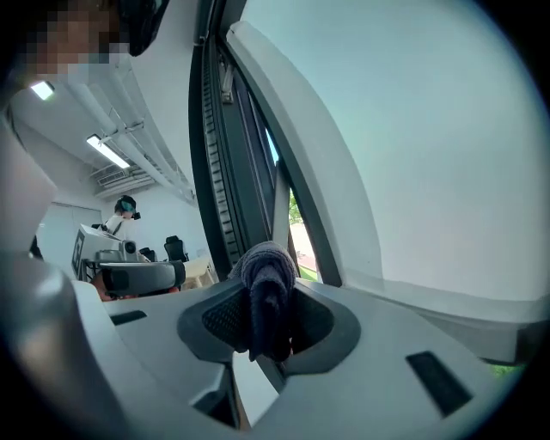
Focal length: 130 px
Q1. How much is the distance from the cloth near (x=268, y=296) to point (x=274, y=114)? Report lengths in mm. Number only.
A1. 261

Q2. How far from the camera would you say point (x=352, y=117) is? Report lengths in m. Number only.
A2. 0.125

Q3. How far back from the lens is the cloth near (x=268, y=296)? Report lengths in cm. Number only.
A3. 7.8

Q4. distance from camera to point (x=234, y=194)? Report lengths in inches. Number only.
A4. 6.9

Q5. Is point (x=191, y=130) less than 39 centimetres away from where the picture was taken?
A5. Yes

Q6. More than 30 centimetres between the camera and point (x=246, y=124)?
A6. No

